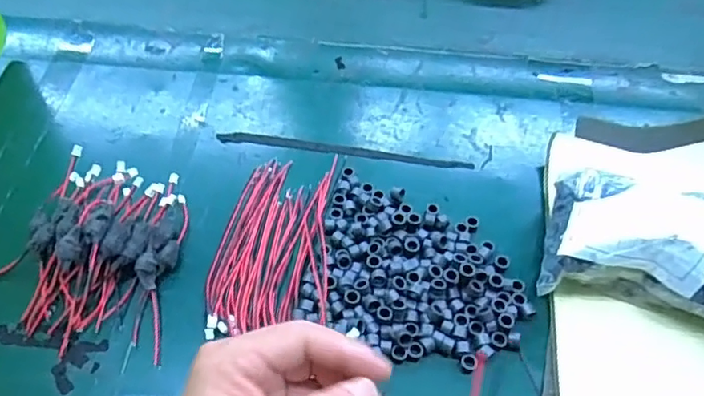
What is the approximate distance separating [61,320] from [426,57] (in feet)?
1.198

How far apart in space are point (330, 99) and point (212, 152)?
0.361 ft

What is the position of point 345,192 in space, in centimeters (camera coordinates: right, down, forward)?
(-0.5, -0.3, 42.5)

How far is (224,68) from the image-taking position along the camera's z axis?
50.5 cm

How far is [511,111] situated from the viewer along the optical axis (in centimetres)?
49.1

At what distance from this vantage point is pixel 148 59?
1.672 feet

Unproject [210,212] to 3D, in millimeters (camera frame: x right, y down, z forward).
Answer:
(-103, 10, 415)

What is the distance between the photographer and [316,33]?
1.768 feet

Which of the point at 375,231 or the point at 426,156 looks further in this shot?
the point at 426,156

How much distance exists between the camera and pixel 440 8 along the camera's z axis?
584mm

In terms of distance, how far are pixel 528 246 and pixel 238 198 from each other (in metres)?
0.211

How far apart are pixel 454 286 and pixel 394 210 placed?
0.071 metres

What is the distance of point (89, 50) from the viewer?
20.17 inches

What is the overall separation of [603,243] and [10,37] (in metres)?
0.502

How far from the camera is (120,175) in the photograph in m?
0.383

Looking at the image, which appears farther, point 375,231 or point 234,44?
point 234,44

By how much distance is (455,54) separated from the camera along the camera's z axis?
53.1 cm

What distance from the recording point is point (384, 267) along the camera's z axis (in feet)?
1.256

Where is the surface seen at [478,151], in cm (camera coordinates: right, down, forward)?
(9.8, -3.5, 46.4)

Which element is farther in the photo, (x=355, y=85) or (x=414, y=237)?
(x=355, y=85)

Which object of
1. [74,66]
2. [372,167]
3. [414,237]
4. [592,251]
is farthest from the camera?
[74,66]

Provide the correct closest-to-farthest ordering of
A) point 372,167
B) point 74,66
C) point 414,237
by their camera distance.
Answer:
point 414,237
point 372,167
point 74,66

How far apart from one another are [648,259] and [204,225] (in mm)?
291
